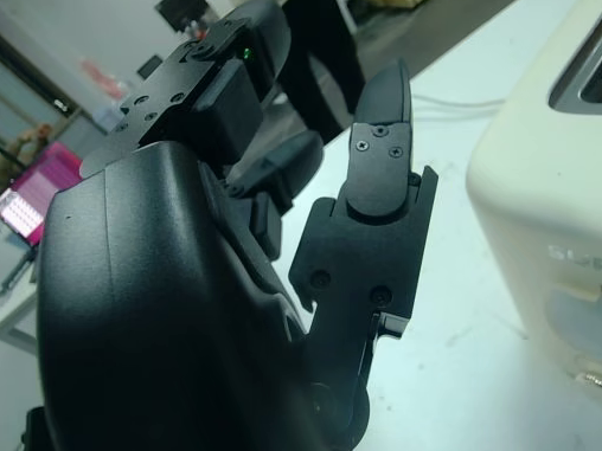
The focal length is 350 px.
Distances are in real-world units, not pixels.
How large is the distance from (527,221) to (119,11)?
11.971 feet

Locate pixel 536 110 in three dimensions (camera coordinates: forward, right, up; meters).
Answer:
(0.134, 0.090, 0.044)

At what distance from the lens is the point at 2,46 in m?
2.98

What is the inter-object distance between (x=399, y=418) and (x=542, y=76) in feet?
0.69

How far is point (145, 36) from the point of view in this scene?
302.5 cm

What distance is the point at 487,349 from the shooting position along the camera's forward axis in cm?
22.5

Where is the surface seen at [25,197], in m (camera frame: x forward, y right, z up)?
(1.237, -0.950, 0.097)

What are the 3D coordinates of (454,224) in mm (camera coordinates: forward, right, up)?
(302, 133, 1)

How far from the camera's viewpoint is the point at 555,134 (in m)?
0.12

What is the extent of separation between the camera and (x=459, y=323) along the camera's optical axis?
246 mm

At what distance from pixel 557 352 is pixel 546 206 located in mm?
112

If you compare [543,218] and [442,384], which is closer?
[543,218]

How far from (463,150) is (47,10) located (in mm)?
3796

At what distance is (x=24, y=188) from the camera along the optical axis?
1.23m

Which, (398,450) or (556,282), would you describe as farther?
(398,450)

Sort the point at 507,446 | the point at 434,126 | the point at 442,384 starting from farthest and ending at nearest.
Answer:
the point at 434,126 > the point at 442,384 > the point at 507,446

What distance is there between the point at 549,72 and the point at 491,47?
0.36 m

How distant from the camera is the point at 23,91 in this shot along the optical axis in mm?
2934

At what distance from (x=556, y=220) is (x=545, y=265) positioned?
25 millimetres

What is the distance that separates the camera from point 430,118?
1.364ft

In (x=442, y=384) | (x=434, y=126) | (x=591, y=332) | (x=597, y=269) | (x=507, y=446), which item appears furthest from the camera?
(x=434, y=126)

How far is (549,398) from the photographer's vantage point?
7.49 inches
